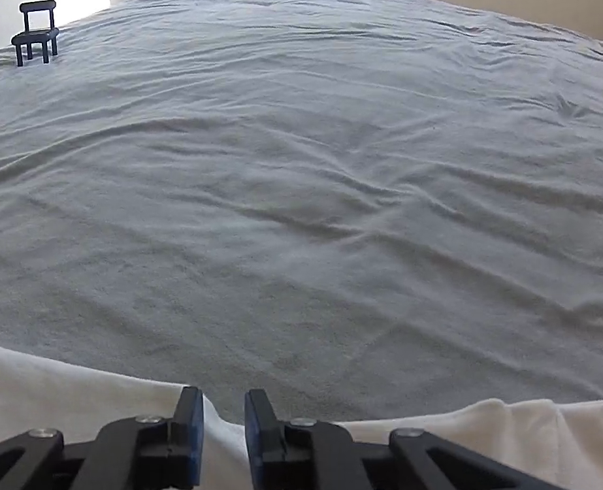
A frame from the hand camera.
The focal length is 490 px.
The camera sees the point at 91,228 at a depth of 297 millimetres.
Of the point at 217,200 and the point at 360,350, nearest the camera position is the point at 360,350.
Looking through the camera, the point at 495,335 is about 235 millimetres away.
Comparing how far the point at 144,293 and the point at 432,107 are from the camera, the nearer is the point at 144,293.
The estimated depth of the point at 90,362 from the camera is 211 millimetres.
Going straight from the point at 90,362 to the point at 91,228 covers 116 millimetres.
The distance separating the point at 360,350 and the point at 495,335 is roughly 74 millimetres.
